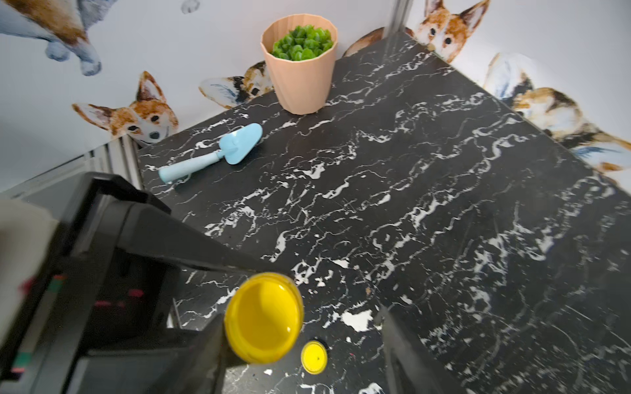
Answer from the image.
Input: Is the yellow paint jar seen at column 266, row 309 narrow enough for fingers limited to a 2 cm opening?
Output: No.
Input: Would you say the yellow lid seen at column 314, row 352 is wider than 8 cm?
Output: No.
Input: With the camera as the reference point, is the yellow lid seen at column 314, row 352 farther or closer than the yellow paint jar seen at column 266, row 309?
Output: Farther.
